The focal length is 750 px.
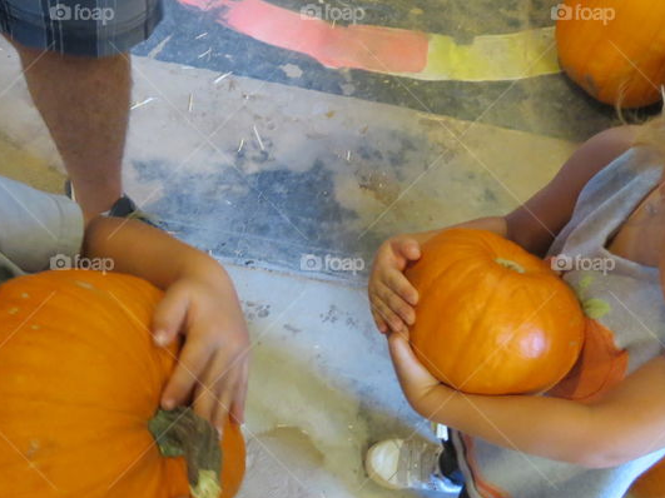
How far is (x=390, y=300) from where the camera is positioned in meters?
1.28

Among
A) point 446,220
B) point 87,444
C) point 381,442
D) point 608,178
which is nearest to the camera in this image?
point 87,444

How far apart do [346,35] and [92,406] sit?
1.76m

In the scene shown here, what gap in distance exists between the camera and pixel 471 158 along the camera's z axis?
2.20 metres

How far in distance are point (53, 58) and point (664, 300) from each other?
3.88 ft

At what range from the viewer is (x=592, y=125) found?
7.62 feet

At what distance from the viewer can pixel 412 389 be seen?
124 cm

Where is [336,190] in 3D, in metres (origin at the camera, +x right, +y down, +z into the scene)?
(0.01, -0.16, 2.08)

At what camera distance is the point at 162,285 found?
42.6 inches

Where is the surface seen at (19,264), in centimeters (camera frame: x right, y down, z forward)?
(-46, 2, 108)

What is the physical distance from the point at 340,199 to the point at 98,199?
646 mm

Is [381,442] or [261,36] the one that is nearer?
[381,442]

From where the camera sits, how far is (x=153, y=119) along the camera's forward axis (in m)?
2.10

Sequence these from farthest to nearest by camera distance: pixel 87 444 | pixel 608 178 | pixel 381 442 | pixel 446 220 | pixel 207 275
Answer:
pixel 446 220 > pixel 381 442 > pixel 608 178 > pixel 207 275 > pixel 87 444

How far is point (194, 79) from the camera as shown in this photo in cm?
219

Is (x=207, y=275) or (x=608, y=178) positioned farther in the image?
(x=608, y=178)

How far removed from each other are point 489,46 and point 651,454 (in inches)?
61.5

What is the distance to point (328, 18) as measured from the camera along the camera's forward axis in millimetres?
2409

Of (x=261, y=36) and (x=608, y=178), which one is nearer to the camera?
(x=608, y=178)

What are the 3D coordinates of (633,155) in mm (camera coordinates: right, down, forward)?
(478, -147, 1224)

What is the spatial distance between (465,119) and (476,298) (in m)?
1.21

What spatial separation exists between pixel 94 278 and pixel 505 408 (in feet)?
2.14

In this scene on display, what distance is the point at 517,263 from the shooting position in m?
1.23
